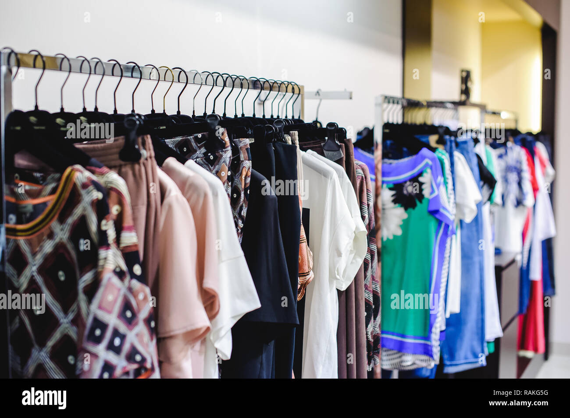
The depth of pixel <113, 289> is 1.72 metres.
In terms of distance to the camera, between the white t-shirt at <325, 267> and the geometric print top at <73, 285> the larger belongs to the white t-shirt.
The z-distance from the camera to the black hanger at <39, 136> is 1.83 metres.
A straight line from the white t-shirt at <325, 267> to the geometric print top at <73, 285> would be 0.76 metres long.
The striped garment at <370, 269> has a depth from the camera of 2.53 metres.
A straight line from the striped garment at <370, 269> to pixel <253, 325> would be 0.56 metres long.
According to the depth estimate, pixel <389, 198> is 2.78 metres from the camera.
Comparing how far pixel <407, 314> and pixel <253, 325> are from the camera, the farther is pixel <407, 314>.
